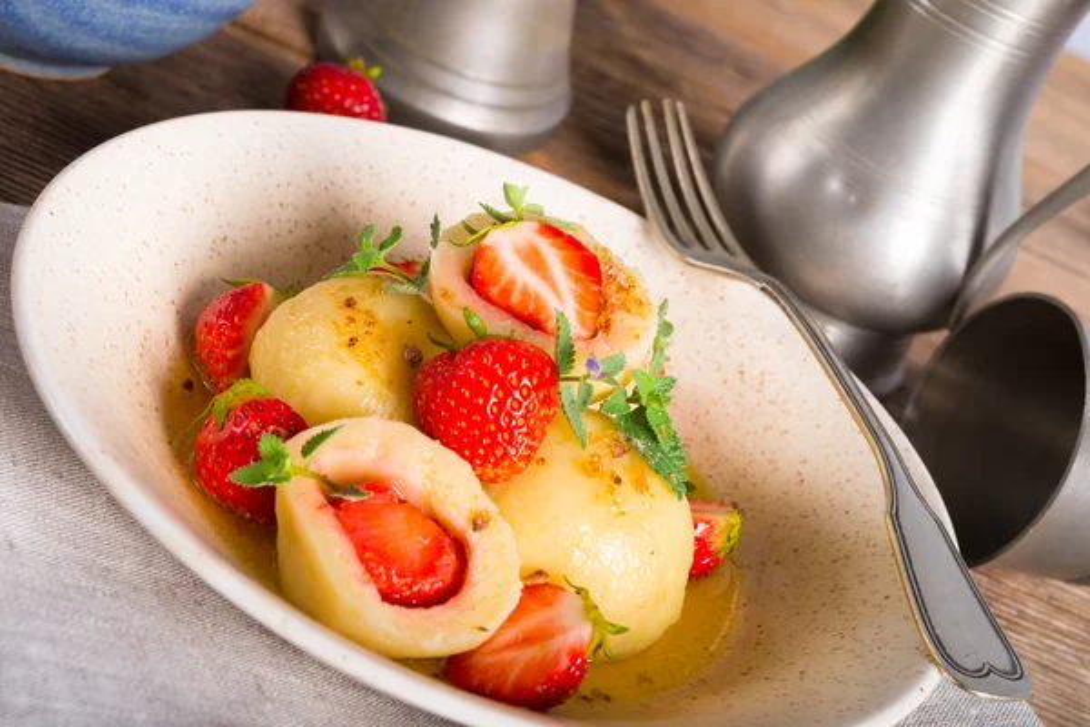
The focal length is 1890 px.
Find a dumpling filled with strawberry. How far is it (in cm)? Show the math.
Position in the image: (540, 284)
Edge pixels: (438, 246), (654, 326)
Apparent size = sqrt((654 - 438)^2 + (326 - 246)^2) = 230 px
Physical size ≈ 5.7 cm
Distance from the camera = focal length * physical size / apparent size = 1890 * 5.7 / 230 = 46.8 cm
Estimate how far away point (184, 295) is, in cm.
48.4
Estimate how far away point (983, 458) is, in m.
0.617
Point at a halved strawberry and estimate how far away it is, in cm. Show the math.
Position in the image: (536, 649)
Edge pixels: (467, 689), (600, 611)
Apparent size = sqrt((600 - 467)^2 + (689 - 611)^2) = 154 px
Physical size ≈ 3.4 cm
Distance from the camera = focal length * physical size / apparent size = 1890 * 3.4 / 154 = 41.7 cm
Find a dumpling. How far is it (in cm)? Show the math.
Position in the image: (604, 529)
Edge pixels: (544, 444), (671, 624)
Apparent size = sqrt((671 - 544)^2 + (624 - 444)^2) = 220 px
Physical size ≈ 5.3 cm
Distance from the camera = focal length * physical size / apparent size = 1890 * 5.3 / 220 = 45.5 cm
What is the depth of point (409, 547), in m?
0.403
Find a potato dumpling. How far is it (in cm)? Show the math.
Position in the image: (338, 562)
Edge pixels: (287, 448), (495, 629)
Apparent size = sqrt((495 - 287)^2 + (629 - 448)^2) = 276 px
Physical size ≈ 5.9 cm
Distance from the camera = focal length * physical size / apparent size = 1890 * 5.9 / 276 = 40.4 cm
